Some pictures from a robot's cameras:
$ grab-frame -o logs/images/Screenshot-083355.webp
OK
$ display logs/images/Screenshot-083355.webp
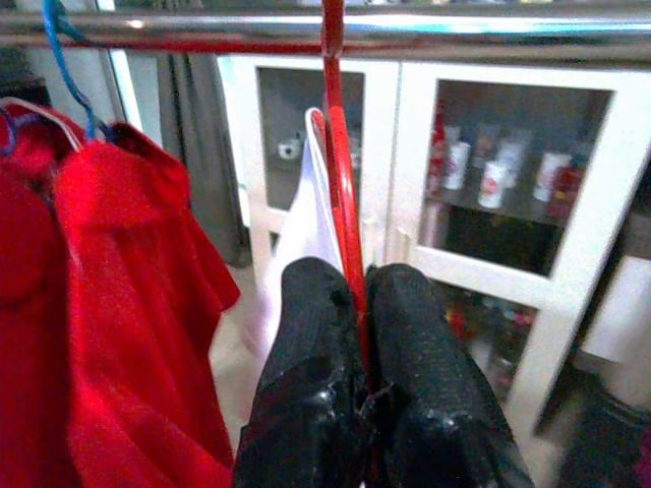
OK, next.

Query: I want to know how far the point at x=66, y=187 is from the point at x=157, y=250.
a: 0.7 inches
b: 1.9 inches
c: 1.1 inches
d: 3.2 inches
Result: d
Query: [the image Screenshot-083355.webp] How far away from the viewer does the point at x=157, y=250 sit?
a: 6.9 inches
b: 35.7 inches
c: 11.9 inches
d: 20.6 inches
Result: c
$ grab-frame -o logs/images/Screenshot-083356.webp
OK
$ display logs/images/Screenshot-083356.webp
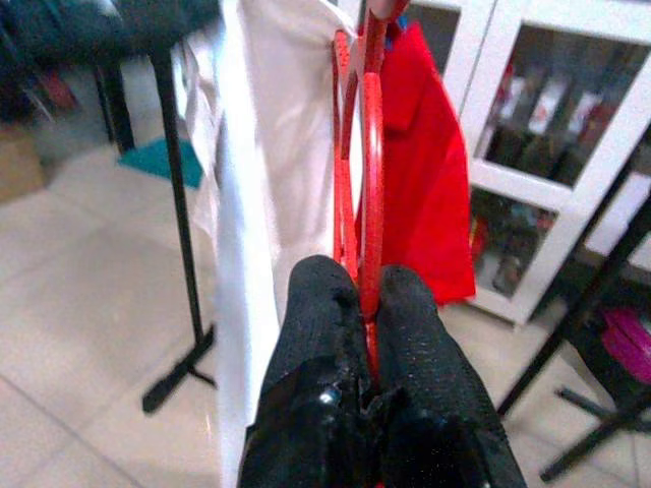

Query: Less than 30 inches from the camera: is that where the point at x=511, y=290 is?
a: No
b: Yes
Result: a
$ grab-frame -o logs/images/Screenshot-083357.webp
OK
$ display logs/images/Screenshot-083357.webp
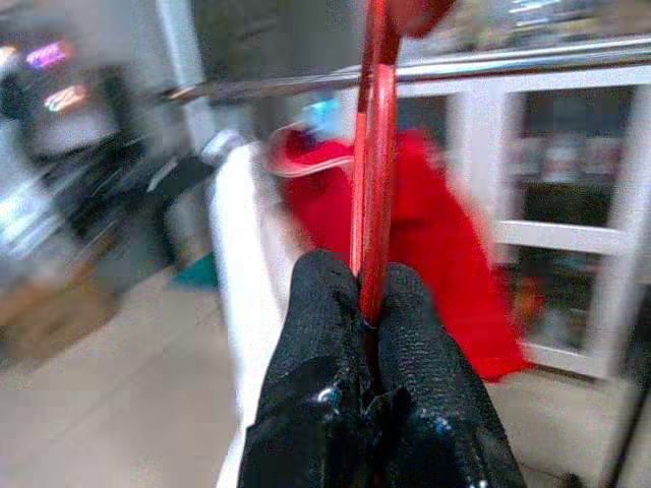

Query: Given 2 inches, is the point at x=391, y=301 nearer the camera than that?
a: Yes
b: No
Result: b
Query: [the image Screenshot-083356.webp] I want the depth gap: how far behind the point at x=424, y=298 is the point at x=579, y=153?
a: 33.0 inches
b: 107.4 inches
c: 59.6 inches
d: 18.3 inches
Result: a
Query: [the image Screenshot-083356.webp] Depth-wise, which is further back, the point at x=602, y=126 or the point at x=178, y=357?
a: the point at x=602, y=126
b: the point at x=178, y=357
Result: b
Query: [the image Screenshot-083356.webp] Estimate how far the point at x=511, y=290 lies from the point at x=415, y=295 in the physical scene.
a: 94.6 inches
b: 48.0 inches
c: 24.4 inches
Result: b
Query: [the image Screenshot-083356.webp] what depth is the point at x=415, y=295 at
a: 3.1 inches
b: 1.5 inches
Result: a
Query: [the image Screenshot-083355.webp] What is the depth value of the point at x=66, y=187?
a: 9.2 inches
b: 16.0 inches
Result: a
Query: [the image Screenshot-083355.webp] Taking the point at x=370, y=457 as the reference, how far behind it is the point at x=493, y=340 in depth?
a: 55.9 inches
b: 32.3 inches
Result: b
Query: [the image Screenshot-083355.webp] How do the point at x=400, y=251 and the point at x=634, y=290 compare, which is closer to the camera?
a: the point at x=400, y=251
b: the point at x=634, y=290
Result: b
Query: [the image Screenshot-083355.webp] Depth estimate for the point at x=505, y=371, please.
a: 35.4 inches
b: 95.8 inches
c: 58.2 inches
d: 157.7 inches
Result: a
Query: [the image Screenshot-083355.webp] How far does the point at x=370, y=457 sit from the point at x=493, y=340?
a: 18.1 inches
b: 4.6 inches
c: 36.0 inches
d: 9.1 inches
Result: c
